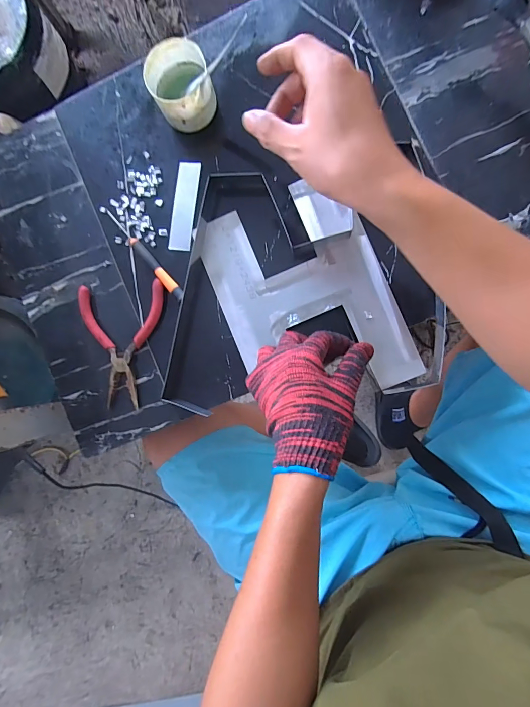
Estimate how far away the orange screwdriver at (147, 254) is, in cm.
41.7
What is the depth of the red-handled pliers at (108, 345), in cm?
41.8
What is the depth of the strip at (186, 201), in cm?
42.0
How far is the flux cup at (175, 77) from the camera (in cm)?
39.3
